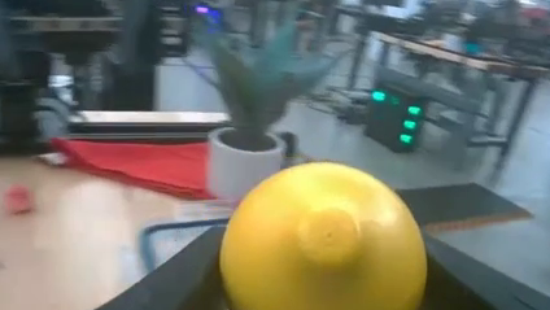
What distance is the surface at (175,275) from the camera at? Somewhere near 3 in.
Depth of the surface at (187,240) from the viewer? Looks like 18 in.
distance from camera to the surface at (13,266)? The surface at (13,266) sits about 15 in away.
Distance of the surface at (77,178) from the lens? The camera is 22 in from the surface at (77,178).
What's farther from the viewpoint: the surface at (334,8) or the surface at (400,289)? The surface at (334,8) is farther.
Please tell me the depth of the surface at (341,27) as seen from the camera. The camera is 168 in from the surface at (341,27).
